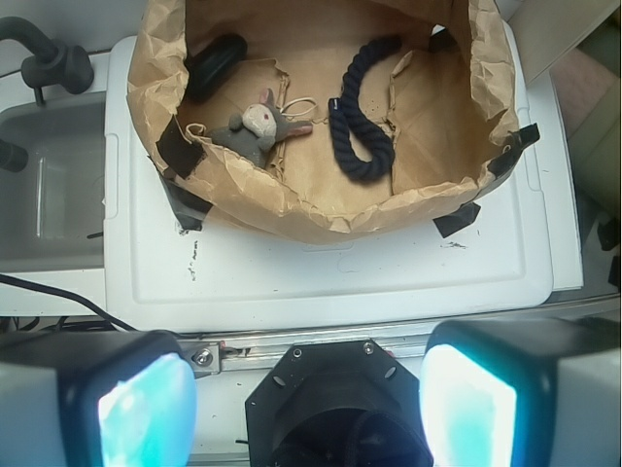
Range to the spot at 295,244 (mm)? Format: JSON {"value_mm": 290}
Range to the spot at 86,139 (mm)? Format: JSON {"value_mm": 362}
Range to the spot at 312,248 (mm)? Format: JSON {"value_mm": 290}
Range to the spot at 581,125 (mm)? Format: JSON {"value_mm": 402}
Range to the spot at 540,56 (mm)? Format: JSON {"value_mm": 269}
Range to the spot at 63,19 (mm)? Format: JSON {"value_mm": 280}
How far into the scene is the spot at 369,374, counting from the camera (mm)? Format: JSON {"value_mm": 263}
